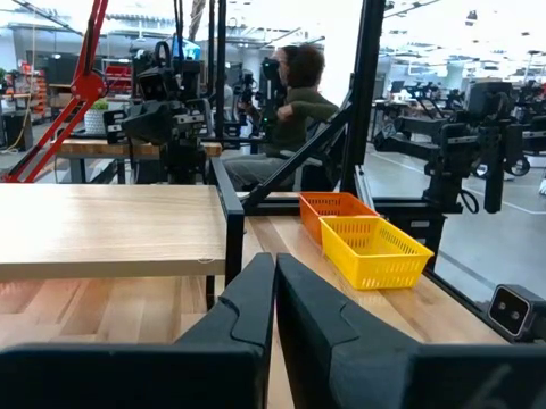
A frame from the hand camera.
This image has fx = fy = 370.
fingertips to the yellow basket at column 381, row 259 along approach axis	34 cm
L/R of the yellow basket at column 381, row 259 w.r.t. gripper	right
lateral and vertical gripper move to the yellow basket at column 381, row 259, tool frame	right by 17 cm, then down by 17 cm
